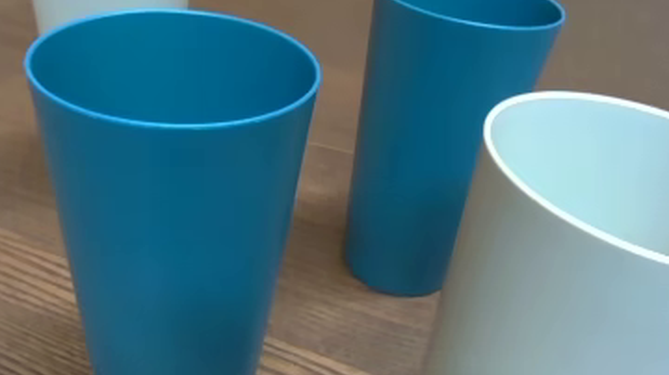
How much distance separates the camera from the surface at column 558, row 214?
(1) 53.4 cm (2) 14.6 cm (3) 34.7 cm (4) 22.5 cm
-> 2
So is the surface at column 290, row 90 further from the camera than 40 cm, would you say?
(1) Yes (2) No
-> 2
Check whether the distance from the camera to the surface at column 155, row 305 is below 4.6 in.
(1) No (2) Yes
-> 1
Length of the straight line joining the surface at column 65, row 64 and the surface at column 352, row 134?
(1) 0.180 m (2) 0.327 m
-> 2
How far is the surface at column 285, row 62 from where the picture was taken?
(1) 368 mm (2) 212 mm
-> 2
